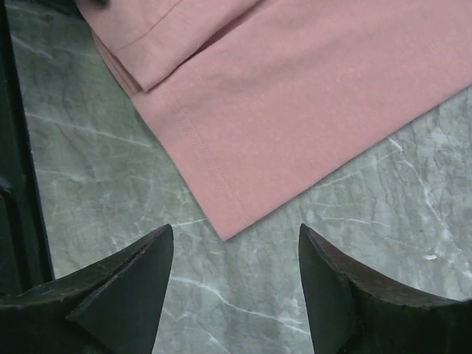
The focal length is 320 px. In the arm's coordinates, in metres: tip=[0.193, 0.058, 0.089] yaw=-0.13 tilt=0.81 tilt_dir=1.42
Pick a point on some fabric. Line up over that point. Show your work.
Fabric: pixel (261, 94)
Going straight down, the gripper lands at: (237, 211)
Offset right in the picture ~ 0.017 m
Offset up in the picture ~ 0.084 m
Picture right, in the arm's axes = (cos(yaw), sin(yaw)) = (cos(-0.13), sin(-0.13)) = (0.992, -0.130)
Picture up, in the arm's axes = (-sin(yaw), cos(yaw)) = (0.130, 0.992)
Move = offset right * picture right + offset up * picture up = 0.017 * (0.992, -0.130) + 0.084 * (0.130, 0.992) = (0.028, 0.081) m
Goal = tip + move = (0.193, 0.058) + (0.028, 0.081) = (0.221, 0.139) m
Distance to move = sqrt(0.028**2 + 0.081**2) = 0.086 m
Already lined up (within 0.02 m)? 0.086 >= 0.02, so no
